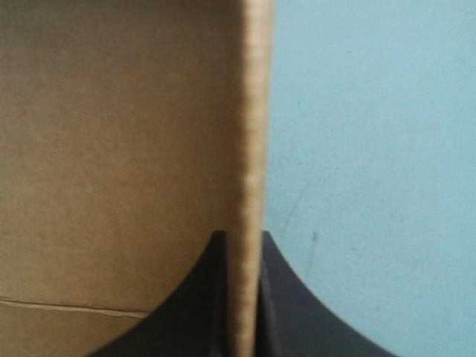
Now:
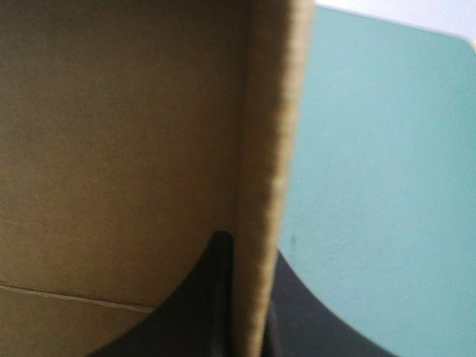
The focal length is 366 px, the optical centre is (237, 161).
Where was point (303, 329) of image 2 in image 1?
on the gripper
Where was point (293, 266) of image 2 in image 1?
[304, 263]
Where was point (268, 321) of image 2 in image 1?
on the gripper
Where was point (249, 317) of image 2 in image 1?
on the gripper
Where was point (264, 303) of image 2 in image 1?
on the gripper
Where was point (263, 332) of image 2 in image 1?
on the gripper
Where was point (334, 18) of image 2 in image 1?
out of view
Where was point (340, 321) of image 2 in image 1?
on the gripper
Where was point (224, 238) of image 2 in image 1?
on the gripper
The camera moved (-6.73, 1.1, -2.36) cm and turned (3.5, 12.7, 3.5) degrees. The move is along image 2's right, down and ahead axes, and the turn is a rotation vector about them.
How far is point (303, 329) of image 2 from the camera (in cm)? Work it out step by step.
Match in image 1: it moves with the camera, so can't triangulate
Estimated depth ≈ 6.8 cm
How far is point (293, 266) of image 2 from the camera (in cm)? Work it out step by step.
Match in image 1: (304, 263)
Lens distortion: small
Corrected for the turn = (304, 263) rotated by (-3.5, -12.7, -3.5) degrees = (229, 284)
Shift in x = 229 - 293 = -64 px
Pixels from centre = 229 - 237 = -8 px
Depth = (focal length * move right - pixels from centre * move ahead) / shift = (366 * (-6.73) - (-8) * (-2.36)) / (-64) = (-2463.18 - 18.88) / (-64) = -2482.06 / (-64) = 38.8 cm
